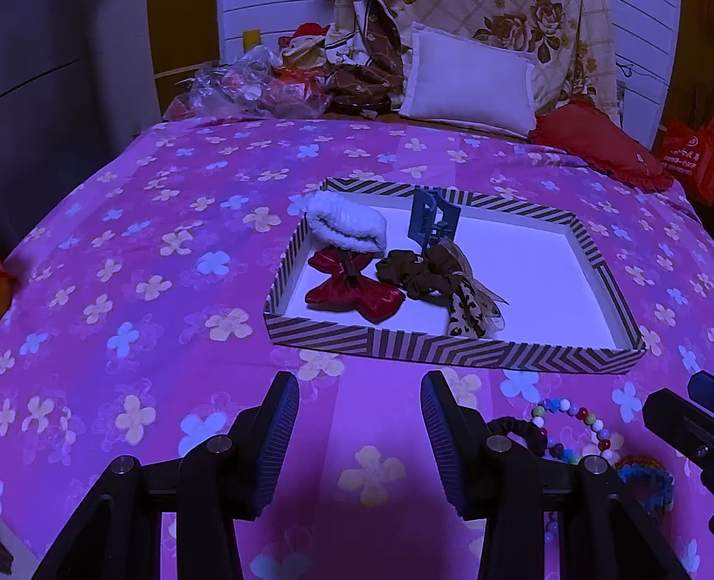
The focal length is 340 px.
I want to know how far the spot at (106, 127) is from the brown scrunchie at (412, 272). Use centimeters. 174.5 cm.
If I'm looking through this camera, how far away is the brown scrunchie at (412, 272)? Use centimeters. 29.4 cm.
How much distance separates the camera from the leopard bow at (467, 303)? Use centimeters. 25.3 cm.
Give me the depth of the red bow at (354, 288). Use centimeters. 28.3 cm.
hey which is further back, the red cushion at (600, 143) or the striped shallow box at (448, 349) The red cushion.
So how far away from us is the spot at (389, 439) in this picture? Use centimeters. 21.1 cm.
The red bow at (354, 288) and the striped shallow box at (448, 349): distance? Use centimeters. 9.4 cm.
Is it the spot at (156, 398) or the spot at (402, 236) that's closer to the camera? The spot at (156, 398).
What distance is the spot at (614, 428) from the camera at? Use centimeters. 20.1 cm.
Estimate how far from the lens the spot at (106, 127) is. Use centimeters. 117.8 cm.
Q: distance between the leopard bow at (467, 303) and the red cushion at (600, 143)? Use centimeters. 74.9 cm.
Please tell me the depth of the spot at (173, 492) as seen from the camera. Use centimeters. 6.2 cm.
